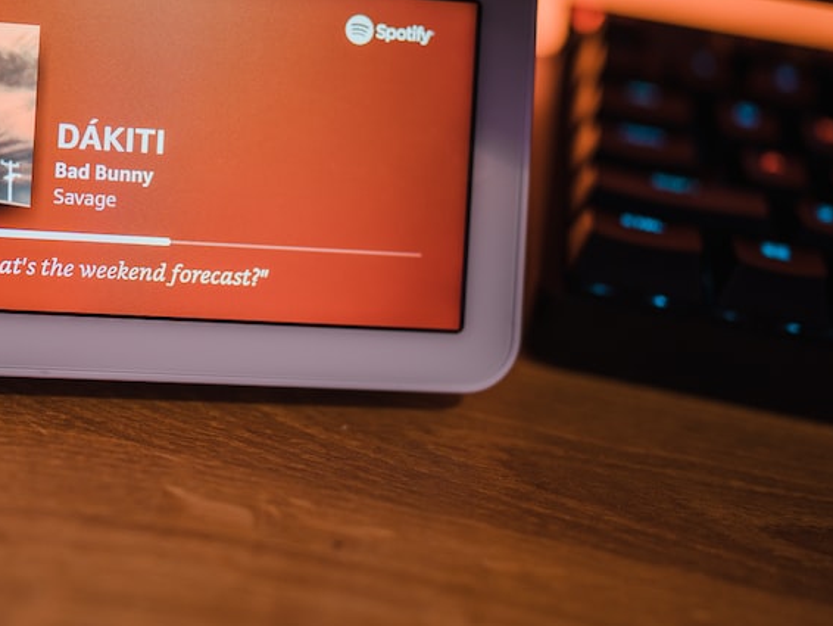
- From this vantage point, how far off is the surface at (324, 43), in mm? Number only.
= 314
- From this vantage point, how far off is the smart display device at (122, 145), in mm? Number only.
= 311
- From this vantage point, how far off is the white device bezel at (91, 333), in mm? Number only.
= 312
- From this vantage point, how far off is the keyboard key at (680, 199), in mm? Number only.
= 351
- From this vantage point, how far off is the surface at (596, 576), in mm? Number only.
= 284
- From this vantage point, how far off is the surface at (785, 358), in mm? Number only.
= 328
